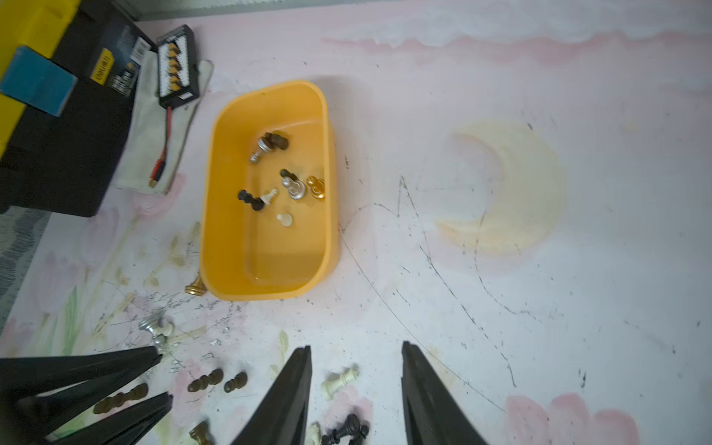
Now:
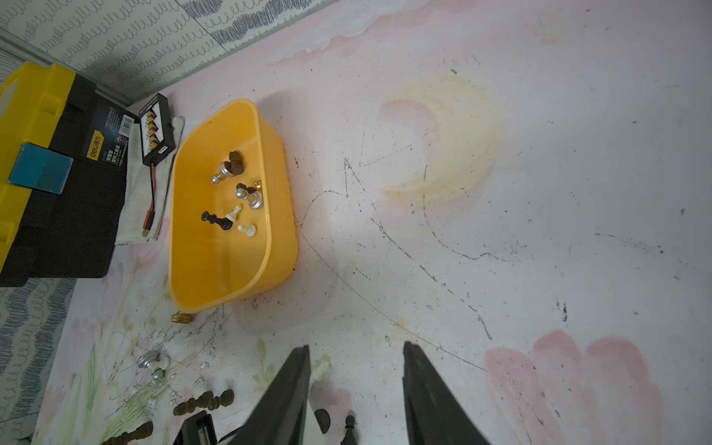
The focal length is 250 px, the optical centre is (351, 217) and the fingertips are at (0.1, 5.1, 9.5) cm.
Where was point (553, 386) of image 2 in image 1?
[561, 437]
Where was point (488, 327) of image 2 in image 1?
[515, 376]
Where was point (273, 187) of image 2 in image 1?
[333, 191]
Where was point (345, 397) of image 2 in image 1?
[367, 406]
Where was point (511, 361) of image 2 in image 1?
[529, 409]
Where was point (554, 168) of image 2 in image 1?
[603, 253]
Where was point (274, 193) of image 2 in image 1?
[333, 198]
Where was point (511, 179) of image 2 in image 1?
[562, 251]
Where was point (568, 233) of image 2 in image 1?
[601, 314]
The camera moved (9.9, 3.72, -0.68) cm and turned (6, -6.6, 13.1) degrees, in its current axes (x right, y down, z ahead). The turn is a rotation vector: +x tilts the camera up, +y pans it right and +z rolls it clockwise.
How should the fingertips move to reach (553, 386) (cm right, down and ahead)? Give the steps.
In image 1: (561, 437)
Lens distortion: small
Without the rotation = (561, 437) rotated by (-6, 6.6, -13.1) degrees = (705, 451)
Shift in x = 705 − 553 = 152 px
Pixels from centre = 705 − 351 = 354 px
Depth = (focal length × move right − pixels from centre × move ahead) / shift = (250 × 9.9 − 354 × (-0.68)) / 152 = (2475 − (-240.72)) / 152 = 2715.72 / 152 = 17.9 cm
Right of the camera ≈ 14.5 cm
Down from the camera ≈ 11.4 cm
Offset = (right, down, depth) − fingertips = (14.5, 11.4, 17.9) − (0.1, 5.1, 9.5) = (14.4, 6.3, 8.4) cm
Between the fingers? no
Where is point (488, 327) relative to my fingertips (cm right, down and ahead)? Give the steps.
In image 1: (515, 376)
Lens distortion: small
Without the rotation = (515, 376) rotated by (-6, 6.6, -13.1) degrees = (617, 381)
Shift in x = 617 − 488 = 129 px
Pixels from centre = 617 − 351 = 266 px
Depth = (focal length × move right − pixels from centre × move ahead) / shift = (250 × 9.9 − 266 × (-0.68)) / 129 = (2475 − (-180.88)) / 129 = 2655.88 / 129 = 20.6 cm
Right of the camera ≈ 11.3 cm
Down from the camera ≈ 8.5 cm
Offset = (right, down, depth) − fingertips = (11.3, 8.5, 20.6) − (0.1, 5.1, 9.5) = (11.2, 3.4, 11.1) cm
Between the fingers? no
